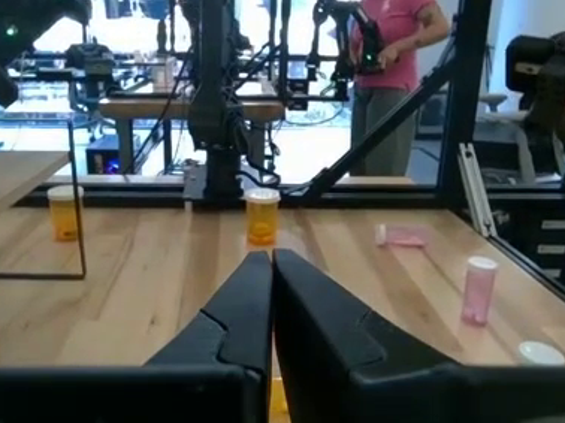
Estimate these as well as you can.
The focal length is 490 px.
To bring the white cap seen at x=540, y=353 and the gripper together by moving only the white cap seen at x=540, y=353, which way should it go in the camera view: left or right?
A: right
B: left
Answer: B
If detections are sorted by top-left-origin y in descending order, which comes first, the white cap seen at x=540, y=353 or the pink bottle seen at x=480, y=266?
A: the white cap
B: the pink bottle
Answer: A
